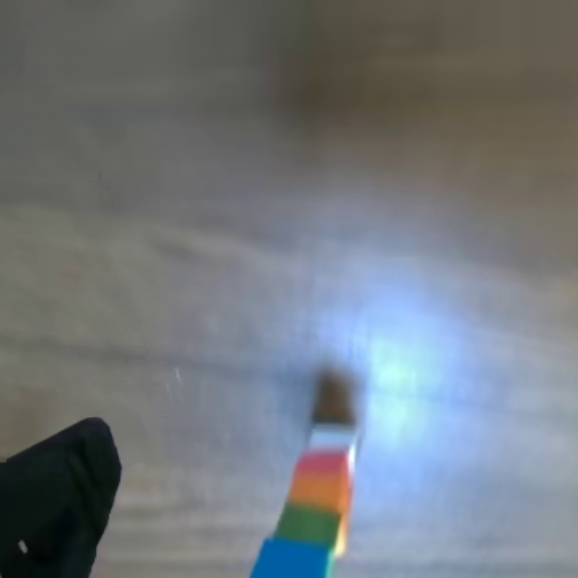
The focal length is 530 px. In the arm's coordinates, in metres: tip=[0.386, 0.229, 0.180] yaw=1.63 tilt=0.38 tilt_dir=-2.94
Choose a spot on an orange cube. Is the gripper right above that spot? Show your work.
Orange cube: at (323, 479)
Going straight down, the gripper lands at: (388, 309)
Gap right in the picture: about -0.029 m
Gap up in the picture: about -0.075 m
Picture right, in the arm's axes = (cos(yaw), sin(yaw)) = (cos(1.63), sin(1.63)) = (-0.059, 0.998)
Picture up, in the arm's axes = (-sin(yaw), cos(yaw)) = (-0.998, -0.059)
Move = gap right * picture right + gap up * picture up = -0.029 * (-0.059, 0.998) + (-0.075) * (-0.998, -0.059) = (0.077, -0.025) m
Target = tip + move = (0.386, 0.229) + (0.077, -0.025) = (0.463, 0.204) m
Length of the move = sqrt(0.077^2 + (-0.025)^2) = 0.081 m
Lined up (within 0.02 m)? 0.081 >= 0.02, so no
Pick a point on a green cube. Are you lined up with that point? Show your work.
Green cube: at (310, 527)
Going straight down, the gripper lands at: (388, 309)
Gap right in the picture: about -0.029 m
Gap up in the picture: about -0.081 m
Picture right, in the arm's axes = (cos(yaw), sin(yaw)) = (cos(1.63), sin(1.63)) = (-0.059, 0.998)
Picture up, in the arm's axes = (-sin(yaw), cos(yaw)) = (-0.998, -0.059)
Move = gap right * picture right + gap up * picture up = -0.029 * (-0.059, 0.998) + (-0.081) * (-0.998, -0.059) = (0.083, -0.024) m
Target = tip + move = (0.386, 0.229) + (0.083, -0.024) = (0.469, 0.205) m
Length of the move = sqrt(0.083^2 + (-0.024)^2) = 0.086 m
Lined up (within 0.02 m)? 0.086 >= 0.02, so no
